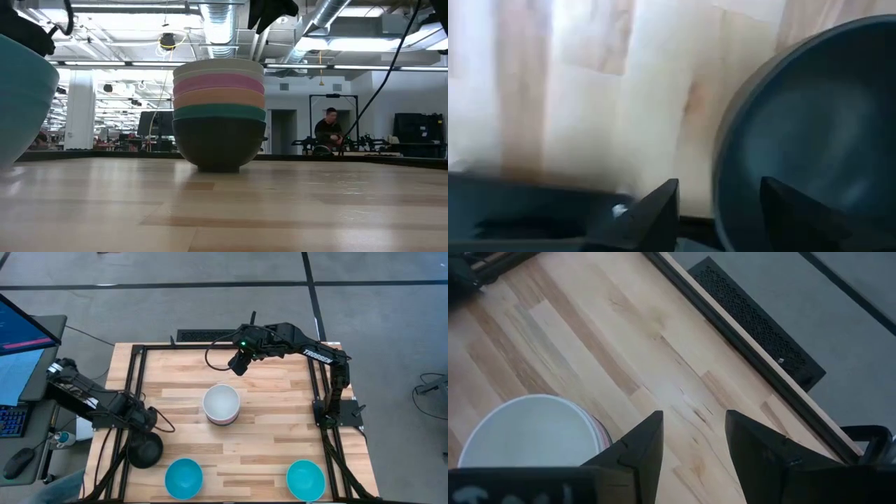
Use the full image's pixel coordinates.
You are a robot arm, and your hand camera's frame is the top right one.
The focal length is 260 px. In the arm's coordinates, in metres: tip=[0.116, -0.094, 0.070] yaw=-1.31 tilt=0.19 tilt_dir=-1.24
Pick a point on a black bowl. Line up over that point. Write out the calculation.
Black bowl: at (836, 134)
Going straight down, the gripper lands at: (686, 131)
Gap right in the image: about 0.115 m
Gap up in the image: about -0.005 m
Image right, in the arm's axes = (cos(yaw), sin(yaw)) = (cos(-1.31), sin(-1.31)) = (0.258, -0.966)
Image up, in the arm's axes = (-sin(yaw), cos(yaw)) = (0.966, 0.258)
Move = gap right * image right + gap up * image up = 0.115 * (0.258, -0.966) + (-0.005) * (0.966, 0.258) = (0.025, -0.112) m
Goal = tip + move = (0.116, -0.094) + (0.025, -0.112) = (0.141, -0.206) m
Length of the move = sqrt(0.025^2 + (-0.112)^2) = 0.115 m
Lined up already (within 0.02 m)? 0.115 >= 0.02, so no
